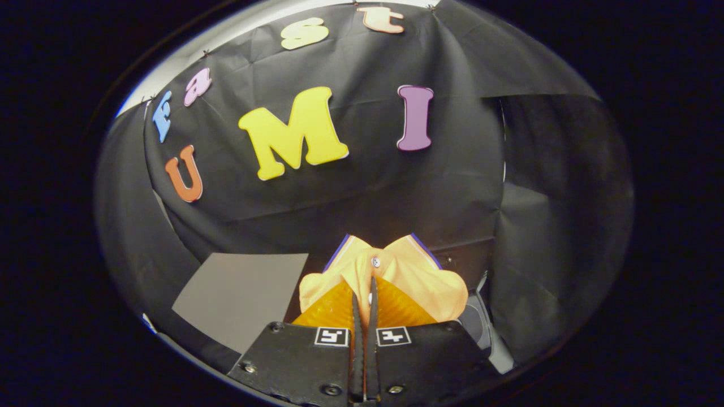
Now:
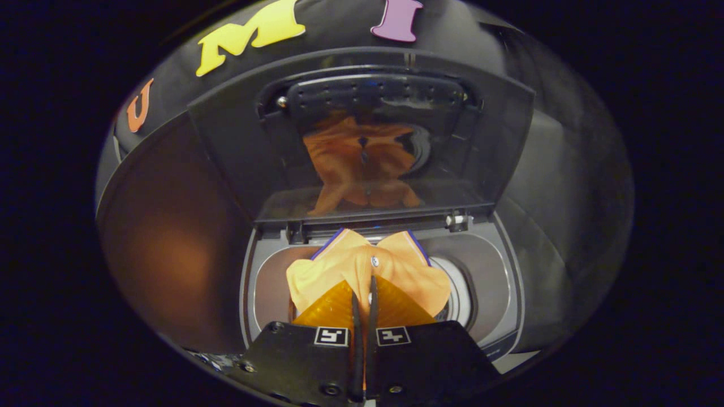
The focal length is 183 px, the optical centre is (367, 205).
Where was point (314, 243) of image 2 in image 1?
hidden
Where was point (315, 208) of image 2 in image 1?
hidden
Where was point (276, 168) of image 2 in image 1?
hidden
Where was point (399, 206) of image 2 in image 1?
hidden
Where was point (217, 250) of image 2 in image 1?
hidden
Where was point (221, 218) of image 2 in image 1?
hidden
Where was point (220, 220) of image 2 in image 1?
hidden
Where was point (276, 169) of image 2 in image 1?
hidden
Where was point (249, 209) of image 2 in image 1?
hidden
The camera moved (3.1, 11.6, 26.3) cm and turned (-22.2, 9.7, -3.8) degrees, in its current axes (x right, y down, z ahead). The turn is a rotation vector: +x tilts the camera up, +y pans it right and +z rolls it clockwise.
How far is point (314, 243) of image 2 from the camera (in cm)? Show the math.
Match in image 1: hidden, so can't triangulate
Depth by eye ≈ 22.5 cm
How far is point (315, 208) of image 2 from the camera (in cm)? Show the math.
Match in image 1: hidden, so can't triangulate
Depth by eye ≈ 21.5 cm
